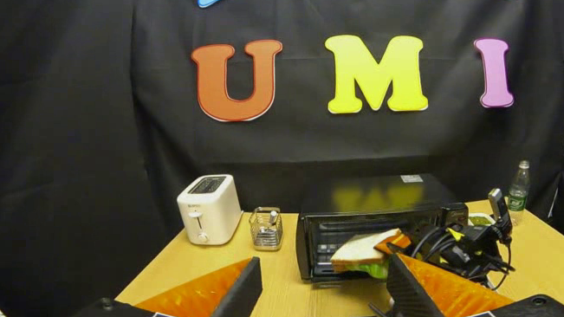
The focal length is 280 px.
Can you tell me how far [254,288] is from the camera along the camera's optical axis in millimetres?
132

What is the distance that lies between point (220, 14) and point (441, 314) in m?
0.960

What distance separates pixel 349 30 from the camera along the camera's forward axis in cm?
75.2

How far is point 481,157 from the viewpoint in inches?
30.05

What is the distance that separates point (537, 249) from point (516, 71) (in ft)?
2.313

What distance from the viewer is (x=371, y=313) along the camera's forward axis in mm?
398

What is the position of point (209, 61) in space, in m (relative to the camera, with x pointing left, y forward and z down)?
(0.243, 0.814, -0.346)

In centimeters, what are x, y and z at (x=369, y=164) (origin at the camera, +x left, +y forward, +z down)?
(-26.6, 81.4, 2.1)

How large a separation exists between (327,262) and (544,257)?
0.517m

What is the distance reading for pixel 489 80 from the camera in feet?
2.267

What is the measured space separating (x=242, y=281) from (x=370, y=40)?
84.4 cm

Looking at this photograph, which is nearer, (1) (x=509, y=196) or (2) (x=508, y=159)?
(1) (x=509, y=196)

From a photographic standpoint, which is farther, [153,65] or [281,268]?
[153,65]

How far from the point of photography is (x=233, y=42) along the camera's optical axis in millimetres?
797

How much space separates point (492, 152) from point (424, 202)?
0.562 m

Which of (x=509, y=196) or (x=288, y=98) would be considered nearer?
(x=509, y=196)

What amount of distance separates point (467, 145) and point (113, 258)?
1.260 metres

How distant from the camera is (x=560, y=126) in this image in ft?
2.019

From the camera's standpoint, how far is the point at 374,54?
29.85 inches

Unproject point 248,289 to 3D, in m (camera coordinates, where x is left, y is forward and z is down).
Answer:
(0.019, 0.123, 0.074)

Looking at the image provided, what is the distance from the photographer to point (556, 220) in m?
0.657
